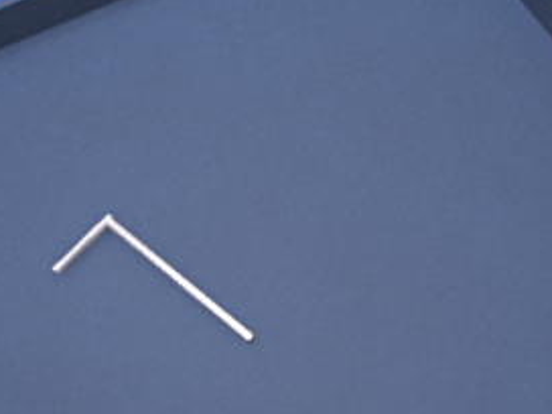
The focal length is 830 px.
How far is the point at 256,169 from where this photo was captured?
272 millimetres

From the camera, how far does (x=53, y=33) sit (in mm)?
326

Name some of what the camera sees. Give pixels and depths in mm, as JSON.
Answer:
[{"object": "hex key", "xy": [163, 268], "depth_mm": 255}, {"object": "tray", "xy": [281, 171], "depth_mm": 270}]

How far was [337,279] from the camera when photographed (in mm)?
246

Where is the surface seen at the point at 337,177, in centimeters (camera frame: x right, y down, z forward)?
(2.0, -0.9, 26.4)

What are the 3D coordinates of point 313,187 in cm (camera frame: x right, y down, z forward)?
(1.2, -0.6, 26.4)

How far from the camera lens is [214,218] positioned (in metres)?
0.265

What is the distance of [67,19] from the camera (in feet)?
1.075

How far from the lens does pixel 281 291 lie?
9.74 inches

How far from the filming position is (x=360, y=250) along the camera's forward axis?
0.819ft

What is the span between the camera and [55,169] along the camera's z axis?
288 mm
